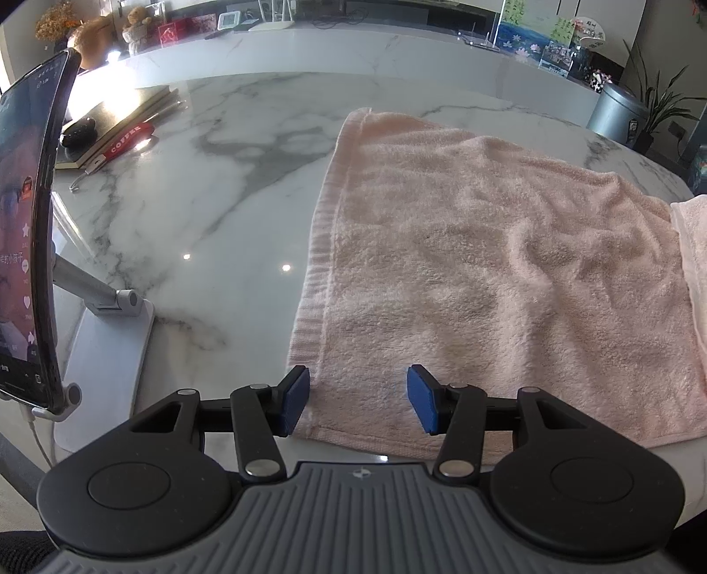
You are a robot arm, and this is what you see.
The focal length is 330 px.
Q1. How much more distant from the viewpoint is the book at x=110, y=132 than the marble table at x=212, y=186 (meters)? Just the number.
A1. 0.039

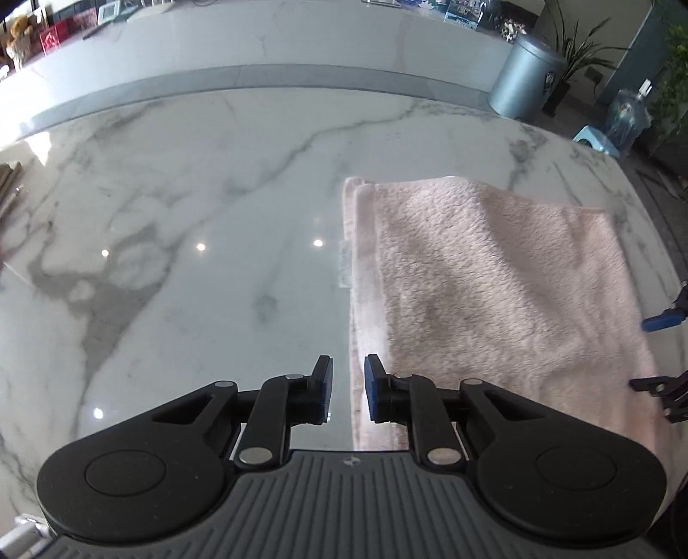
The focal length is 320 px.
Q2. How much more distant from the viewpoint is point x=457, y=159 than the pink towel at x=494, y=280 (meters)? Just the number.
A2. 0.073

